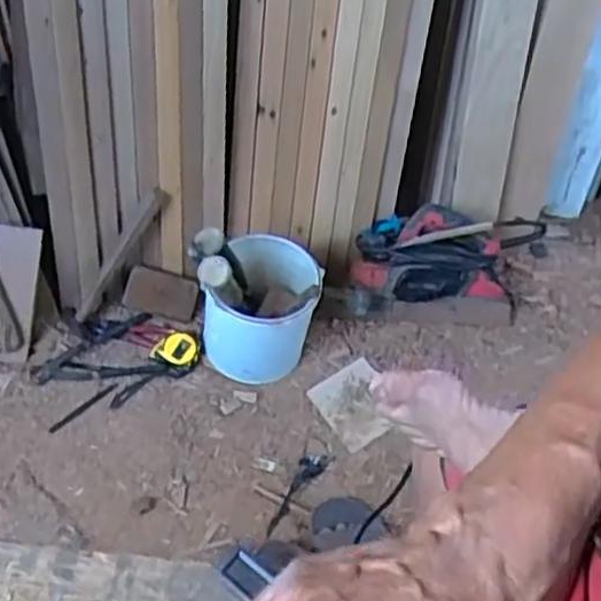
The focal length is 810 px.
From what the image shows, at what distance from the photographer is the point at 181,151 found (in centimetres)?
124.6

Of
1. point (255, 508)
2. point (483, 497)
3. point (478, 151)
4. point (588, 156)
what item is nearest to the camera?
point (483, 497)

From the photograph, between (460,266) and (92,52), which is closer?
(92,52)

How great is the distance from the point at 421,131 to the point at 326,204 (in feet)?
0.689

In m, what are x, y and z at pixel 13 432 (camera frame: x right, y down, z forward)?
(-0.445, 0.205, 1.229)

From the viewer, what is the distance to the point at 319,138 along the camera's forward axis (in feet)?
4.480

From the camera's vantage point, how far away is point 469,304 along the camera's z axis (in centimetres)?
142.9

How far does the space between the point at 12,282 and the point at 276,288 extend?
0.428 meters

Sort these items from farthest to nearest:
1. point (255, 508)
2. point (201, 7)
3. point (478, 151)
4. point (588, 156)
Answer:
point (588, 156) → point (478, 151) → point (255, 508) → point (201, 7)

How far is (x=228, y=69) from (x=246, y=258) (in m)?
0.296

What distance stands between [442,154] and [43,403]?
805mm

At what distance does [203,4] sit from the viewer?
111.1cm

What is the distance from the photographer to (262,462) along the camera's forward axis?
1276 mm

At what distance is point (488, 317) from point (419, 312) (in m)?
0.135

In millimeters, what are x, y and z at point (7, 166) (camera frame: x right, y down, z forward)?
(-479, -218, 1299)

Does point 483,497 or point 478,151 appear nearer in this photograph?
point 483,497

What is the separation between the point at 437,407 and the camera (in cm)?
65.8

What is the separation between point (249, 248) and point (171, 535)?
455 mm

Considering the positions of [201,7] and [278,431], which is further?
[278,431]

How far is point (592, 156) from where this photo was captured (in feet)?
5.429

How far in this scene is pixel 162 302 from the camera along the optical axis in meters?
1.395

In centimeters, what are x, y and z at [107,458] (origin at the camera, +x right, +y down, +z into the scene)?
(-30.0, 24.5, 124.0)

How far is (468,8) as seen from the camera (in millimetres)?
1217
